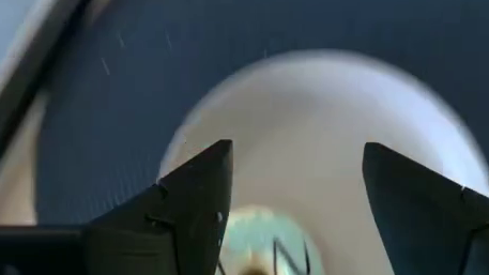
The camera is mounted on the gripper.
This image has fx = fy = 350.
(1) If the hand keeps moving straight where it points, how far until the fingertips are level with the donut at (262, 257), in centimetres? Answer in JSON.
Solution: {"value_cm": 8}
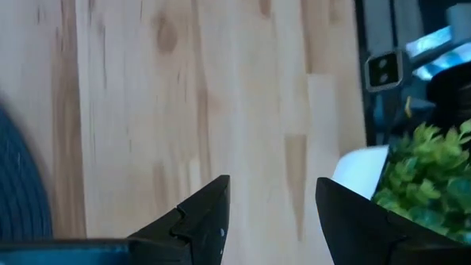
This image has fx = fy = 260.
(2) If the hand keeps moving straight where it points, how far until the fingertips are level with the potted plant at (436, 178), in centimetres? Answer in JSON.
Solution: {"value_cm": 9}
